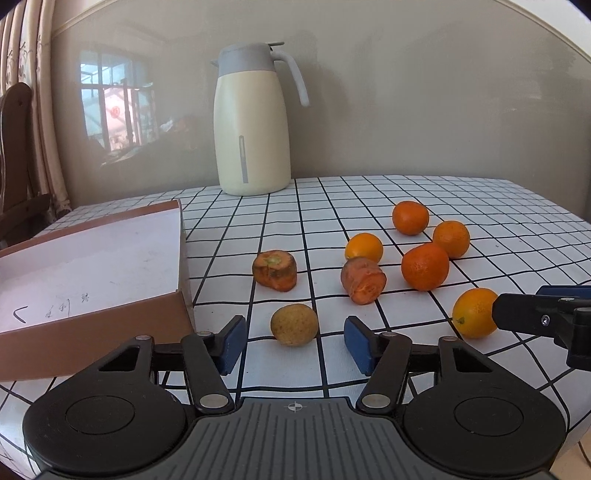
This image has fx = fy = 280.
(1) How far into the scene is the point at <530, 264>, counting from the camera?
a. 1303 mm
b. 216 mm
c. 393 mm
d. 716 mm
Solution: b.
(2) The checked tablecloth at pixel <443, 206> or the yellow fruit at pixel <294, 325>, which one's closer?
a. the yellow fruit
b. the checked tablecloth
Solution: a.
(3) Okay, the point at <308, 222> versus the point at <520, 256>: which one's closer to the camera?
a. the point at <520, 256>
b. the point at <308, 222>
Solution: a.
